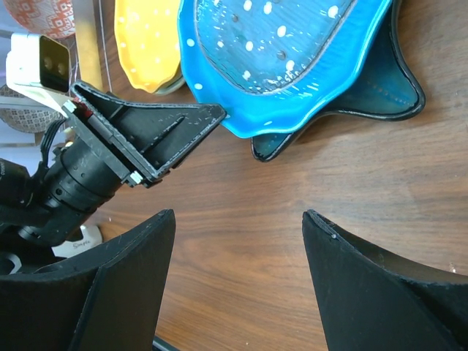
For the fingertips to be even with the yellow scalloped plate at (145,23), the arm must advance 0.331 metres.
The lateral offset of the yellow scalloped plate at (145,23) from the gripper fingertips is 0.128 metres left.
